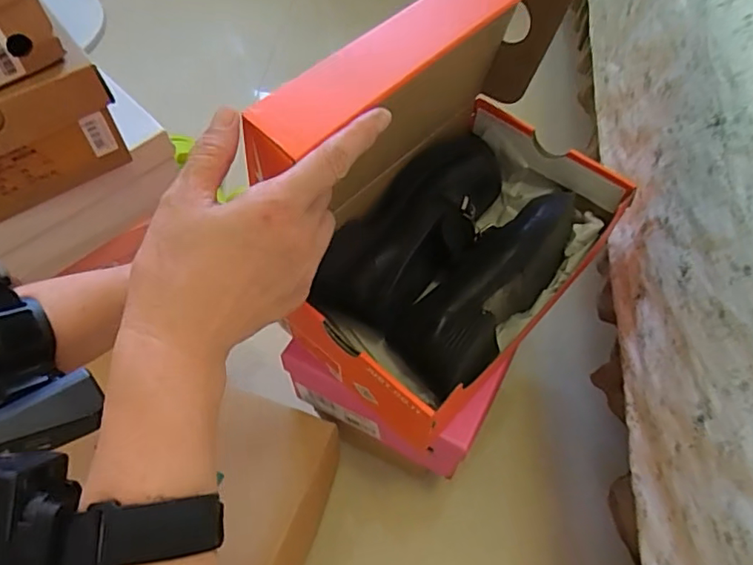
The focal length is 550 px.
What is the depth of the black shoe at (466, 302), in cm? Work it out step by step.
Edge pixels: (573, 195), (408, 367)
True size across the view ~ 21.8 cm
Apparent size = sqrt((573 - 408)**2 + (367 - 195)**2) = 238 px
Distance from the camera = focal length * true size / apparent size = 550 * 21.8 / 238 = 50.4 cm
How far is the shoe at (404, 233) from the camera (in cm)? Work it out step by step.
Edge pixels: (481, 138), (318, 308)
True size across the view ~ 22.4 cm
Apparent size = sqrt((481 - 318)**2 + (308 - 138)**2) = 236 px
Distance from the camera = focal length * true size / apparent size = 550 * 22.4 / 236 = 52.2 cm
